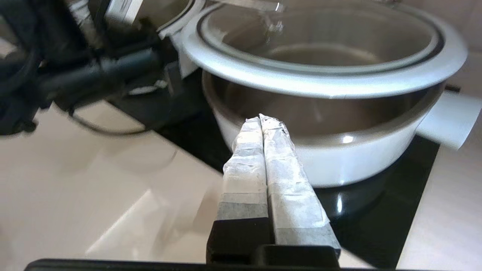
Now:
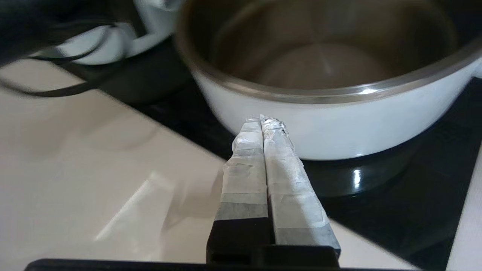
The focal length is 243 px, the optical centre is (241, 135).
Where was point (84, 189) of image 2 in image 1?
[112, 201]
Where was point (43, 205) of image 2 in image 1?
[75, 213]
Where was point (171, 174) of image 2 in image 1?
[188, 192]
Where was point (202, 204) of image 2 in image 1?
[214, 217]
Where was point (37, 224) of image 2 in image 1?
[70, 229]
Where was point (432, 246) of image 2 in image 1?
[389, 255]
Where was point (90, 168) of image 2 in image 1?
[117, 184]
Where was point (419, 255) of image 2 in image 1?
[379, 261]
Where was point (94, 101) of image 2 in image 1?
[119, 126]
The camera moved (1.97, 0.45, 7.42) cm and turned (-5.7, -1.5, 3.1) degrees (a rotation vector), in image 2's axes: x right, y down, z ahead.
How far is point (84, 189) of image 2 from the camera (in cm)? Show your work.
Match in image 1: (112, 201)
Lens distortion: small
With the camera's turn undone = (112, 201) rotated by (5.7, 1.5, -3.1) degrees = (126, 181)
Parallax in x = 126 - 84 = 42 px
Pixels from centre = 126 - 241 = -115 px
Depth = (focal length * move right - pixels from centre * move ahead) / parallax = (243 * 1.97 - (-115) * 7.42) / 42 = (478.71 - (-853.3)) / 42 = 1332.01 / 42 = 31.7 cm
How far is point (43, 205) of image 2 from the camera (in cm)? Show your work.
Match in image 1: (75, 213)
Lens distortion: small
With the camera's turn undone = (75, 213) rotated by (5.7, 1.5, -3.1) degrees = (92, 194)
Parallax in x = 92 - 43 = 49 px
Pixels from centre = 92 - 241 = -149 px
Depth = (focal length * move right - pixels from centre * move ahead) / parallax = (243 * 1.97 - (-149) * 7.42) / 49 = (478.71 - (-1105.58)) / 49 = 1584.29 / 49 = 32.3 cm
